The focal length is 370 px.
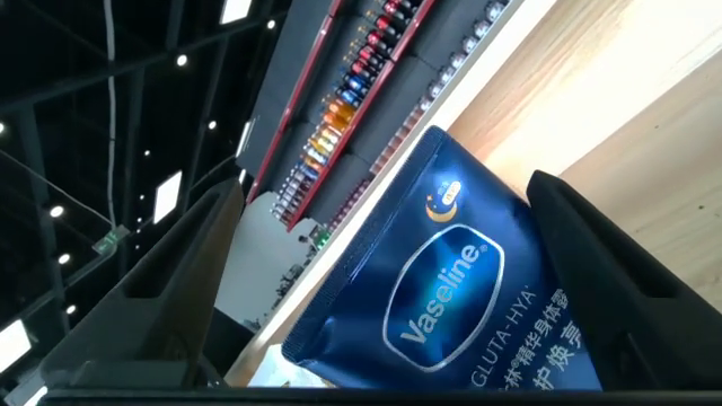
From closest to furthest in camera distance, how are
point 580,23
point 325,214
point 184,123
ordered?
point 580,23, point 325,214, point 184,123

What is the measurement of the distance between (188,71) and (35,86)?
4.815 feet

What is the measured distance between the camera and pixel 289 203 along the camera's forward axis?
8.748ft

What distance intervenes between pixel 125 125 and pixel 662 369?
180.78 inches

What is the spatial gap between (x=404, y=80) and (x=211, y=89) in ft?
10.715

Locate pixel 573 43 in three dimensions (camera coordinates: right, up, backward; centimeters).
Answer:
(20.4, 15.4, -35.0)

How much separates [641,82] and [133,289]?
44.6cm

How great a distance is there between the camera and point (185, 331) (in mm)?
81

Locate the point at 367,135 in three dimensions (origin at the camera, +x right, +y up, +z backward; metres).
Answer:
(0.050, 0.455, -2.438)

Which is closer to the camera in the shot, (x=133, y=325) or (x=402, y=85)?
(x=133, y=325)

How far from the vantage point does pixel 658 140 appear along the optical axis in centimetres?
32.5

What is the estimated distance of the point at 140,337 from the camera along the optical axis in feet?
0.219

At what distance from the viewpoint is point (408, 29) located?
5.881 ft

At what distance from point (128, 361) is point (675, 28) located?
0.446m

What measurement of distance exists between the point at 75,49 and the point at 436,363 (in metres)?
3.961

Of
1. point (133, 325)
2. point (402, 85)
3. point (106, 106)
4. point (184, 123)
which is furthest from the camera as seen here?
point (184, 123)

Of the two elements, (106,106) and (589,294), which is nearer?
(589,294)

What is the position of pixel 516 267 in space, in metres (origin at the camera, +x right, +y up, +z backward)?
(0.045, -0.018, -0.106)

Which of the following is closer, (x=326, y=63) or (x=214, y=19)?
(x=326, y=63)

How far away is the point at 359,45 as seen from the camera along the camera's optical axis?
200.7 centimetres

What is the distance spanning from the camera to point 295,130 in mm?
2554

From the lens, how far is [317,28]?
7.013ft

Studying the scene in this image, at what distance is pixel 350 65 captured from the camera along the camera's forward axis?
2.039 meters
